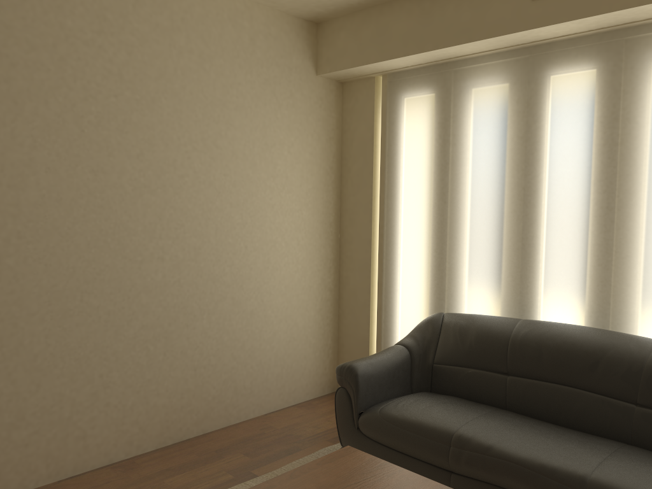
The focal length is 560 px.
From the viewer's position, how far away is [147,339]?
11.6 ft

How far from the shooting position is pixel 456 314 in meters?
3.71

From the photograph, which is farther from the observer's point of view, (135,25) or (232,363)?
(232,363)

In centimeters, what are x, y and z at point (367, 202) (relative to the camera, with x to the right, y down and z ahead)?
(33, -34, 452)

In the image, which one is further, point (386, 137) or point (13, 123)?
point (386, 137)

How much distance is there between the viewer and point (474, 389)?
3.37 m

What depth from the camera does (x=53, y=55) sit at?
3.04 metres

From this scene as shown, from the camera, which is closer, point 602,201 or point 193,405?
point 602,201

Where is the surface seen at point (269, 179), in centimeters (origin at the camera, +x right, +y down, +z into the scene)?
(-42, -48, 416)

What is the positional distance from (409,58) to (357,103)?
2.48 feet

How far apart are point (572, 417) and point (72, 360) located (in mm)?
2764

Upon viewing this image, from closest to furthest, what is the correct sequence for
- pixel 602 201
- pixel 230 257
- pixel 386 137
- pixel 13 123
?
pixel 13 123 → pixel 602 201 → pixel 230 257 → pixel 386 137

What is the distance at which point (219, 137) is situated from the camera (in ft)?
12.6

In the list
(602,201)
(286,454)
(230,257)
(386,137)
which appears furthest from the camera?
(386,137)

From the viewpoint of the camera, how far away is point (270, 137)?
415cm

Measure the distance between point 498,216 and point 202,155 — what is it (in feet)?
6.56

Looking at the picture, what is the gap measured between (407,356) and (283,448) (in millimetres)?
1003

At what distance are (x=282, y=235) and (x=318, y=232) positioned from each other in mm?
383

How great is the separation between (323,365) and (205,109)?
7.42 feet

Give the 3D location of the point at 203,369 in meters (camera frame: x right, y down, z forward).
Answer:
(-0.84, 0.85, 3.85)

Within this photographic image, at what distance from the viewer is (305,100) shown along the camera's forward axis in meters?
4.38

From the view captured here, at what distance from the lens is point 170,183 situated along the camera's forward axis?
3.59 metres

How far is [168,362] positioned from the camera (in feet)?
12.0
